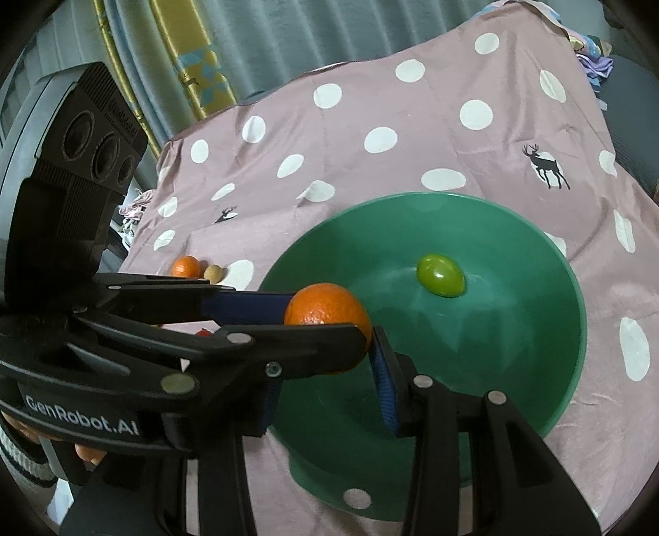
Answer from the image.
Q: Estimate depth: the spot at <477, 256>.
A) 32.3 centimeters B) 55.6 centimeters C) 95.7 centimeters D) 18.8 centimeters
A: D)
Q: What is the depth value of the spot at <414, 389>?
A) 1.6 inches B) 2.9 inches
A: B)
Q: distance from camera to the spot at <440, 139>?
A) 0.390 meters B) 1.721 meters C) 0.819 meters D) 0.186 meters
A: A)
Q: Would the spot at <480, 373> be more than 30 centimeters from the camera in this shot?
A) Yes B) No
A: B)
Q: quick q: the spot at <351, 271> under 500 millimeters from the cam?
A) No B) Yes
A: B)
